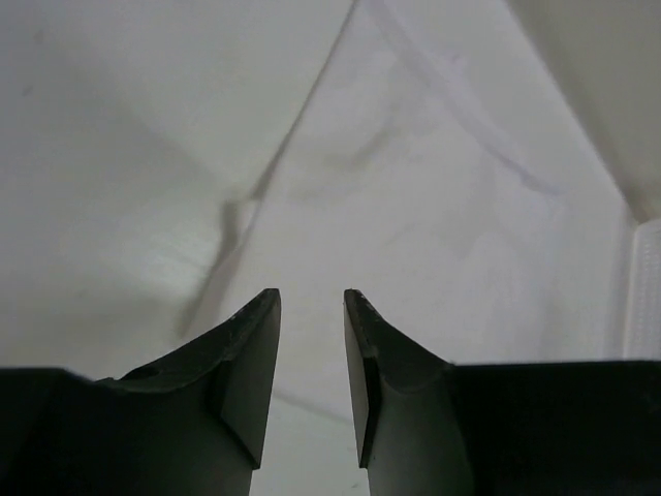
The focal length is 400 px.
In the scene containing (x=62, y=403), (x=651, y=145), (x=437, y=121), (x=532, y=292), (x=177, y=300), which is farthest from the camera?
(x=651, y=145)

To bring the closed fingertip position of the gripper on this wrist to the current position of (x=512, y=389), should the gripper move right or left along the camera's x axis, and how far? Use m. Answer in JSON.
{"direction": "right", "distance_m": 0.020}

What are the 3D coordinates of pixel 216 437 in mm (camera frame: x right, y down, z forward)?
(-19, 34, 73)

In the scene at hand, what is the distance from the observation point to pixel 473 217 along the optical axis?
1.240 feet

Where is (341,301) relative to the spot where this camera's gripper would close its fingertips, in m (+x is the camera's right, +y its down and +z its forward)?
(0.017, 0.015, 0.121)

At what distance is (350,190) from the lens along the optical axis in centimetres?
28.2

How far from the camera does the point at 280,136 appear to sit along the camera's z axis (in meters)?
0.248

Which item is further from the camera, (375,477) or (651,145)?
(651,145)

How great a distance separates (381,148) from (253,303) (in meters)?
0.212

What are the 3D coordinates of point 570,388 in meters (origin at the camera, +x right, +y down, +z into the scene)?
(0.020, 0.011, 0.032)

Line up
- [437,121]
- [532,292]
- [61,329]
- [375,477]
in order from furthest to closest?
[532,292], [437,121], [61,329], [375,477]

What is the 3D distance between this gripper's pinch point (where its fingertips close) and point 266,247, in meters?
0.094

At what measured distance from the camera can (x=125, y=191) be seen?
19.1 centimetres

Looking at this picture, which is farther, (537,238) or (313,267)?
(537,238)

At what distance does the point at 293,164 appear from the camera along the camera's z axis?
0.830 ft

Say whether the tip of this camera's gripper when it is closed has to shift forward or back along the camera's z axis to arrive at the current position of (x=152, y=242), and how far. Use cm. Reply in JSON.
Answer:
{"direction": "forward", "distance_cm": 4.7}

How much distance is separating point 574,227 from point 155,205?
53.9 centimetres

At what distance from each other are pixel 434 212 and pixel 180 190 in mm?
214

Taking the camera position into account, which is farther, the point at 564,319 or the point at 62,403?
the point at 564,319

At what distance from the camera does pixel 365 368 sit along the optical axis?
89mm

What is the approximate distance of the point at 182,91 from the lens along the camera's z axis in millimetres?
211

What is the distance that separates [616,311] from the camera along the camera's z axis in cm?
61.0

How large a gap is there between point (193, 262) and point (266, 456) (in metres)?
0.118

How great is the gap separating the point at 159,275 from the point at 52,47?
111 mm

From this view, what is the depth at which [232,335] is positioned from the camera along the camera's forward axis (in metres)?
0.099

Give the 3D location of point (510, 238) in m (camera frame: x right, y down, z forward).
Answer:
(0.197, -0.016, 0.421)

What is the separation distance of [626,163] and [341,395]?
601mm
